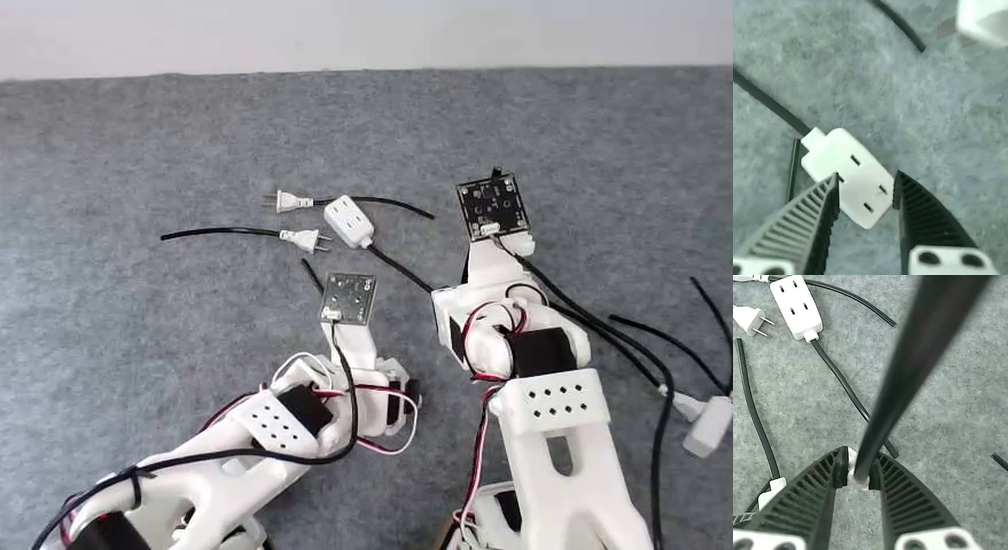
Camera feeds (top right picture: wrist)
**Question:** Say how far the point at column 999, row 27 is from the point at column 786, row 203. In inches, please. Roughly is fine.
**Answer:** 5

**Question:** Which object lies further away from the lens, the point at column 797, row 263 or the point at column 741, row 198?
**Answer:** point at column 741, row 198

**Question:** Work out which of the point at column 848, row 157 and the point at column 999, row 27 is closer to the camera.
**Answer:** point at column 999, row 27

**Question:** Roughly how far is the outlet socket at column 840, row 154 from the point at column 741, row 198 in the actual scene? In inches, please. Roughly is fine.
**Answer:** 2

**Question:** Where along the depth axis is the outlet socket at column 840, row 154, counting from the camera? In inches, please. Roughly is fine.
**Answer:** 5

